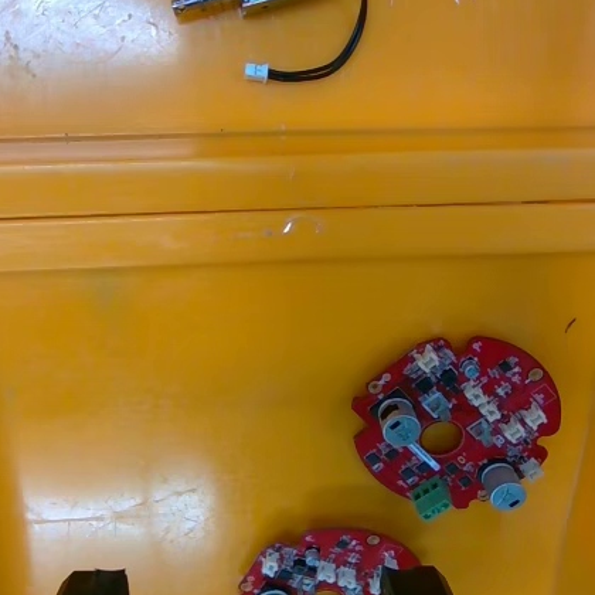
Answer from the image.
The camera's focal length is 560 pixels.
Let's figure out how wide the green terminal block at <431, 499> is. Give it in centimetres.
Something like 1.8 centimeters.
